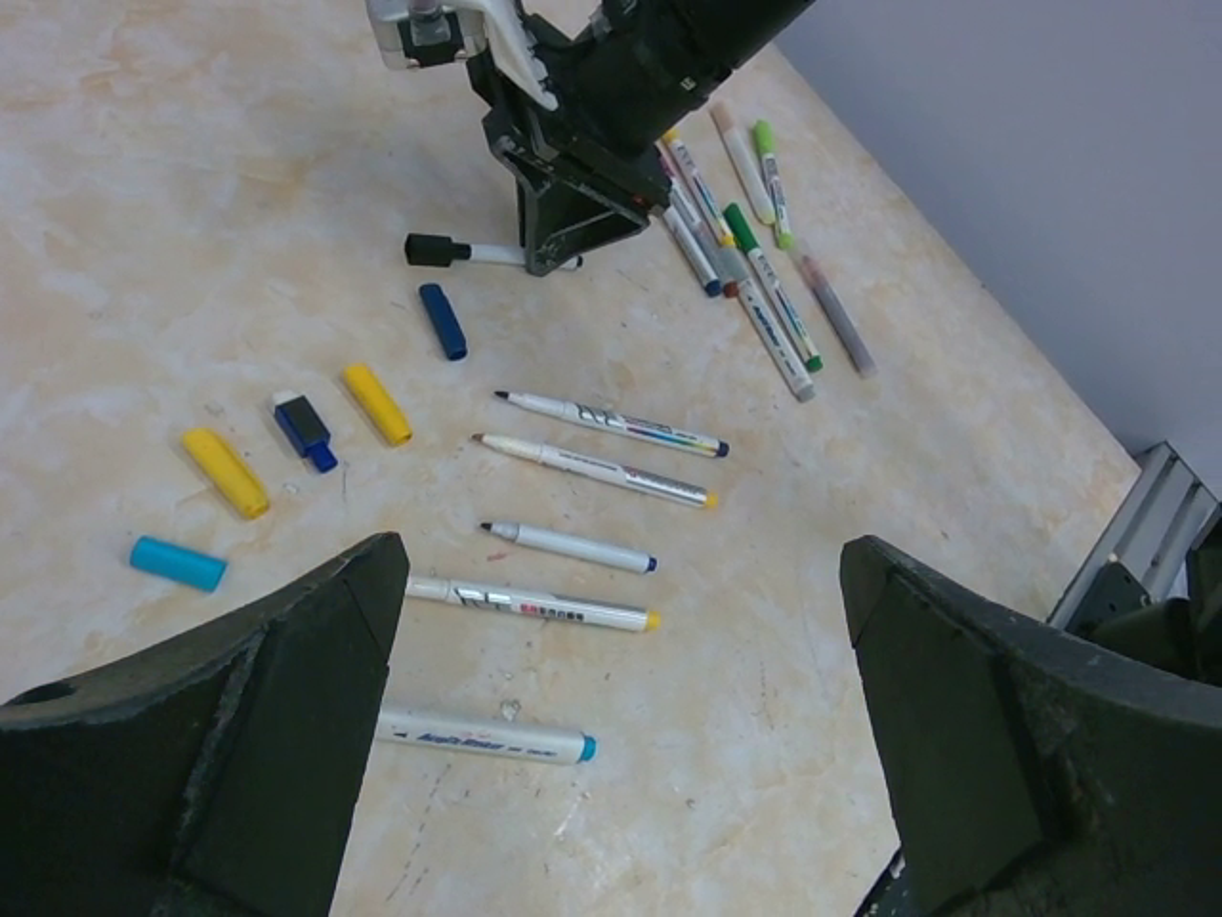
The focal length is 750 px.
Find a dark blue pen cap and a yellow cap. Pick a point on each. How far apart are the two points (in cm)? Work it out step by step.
Dark blue pen cap: at (451, 339), depth: about 37.3 cm
Yellow cap: at (205, 447), depth: about 29.3 cm
Difference in the image plane: about 9.7 cm
Depth difference = 37.3 - 29.3 = 8.0 cm
Distance = sqrt(difference in the image plane^2 + depth difference^2) = sqrt(9.7^2 + 8.0^2) = 12.6 cm
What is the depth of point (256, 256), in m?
0.357
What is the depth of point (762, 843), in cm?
32.9
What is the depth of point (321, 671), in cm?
10.9
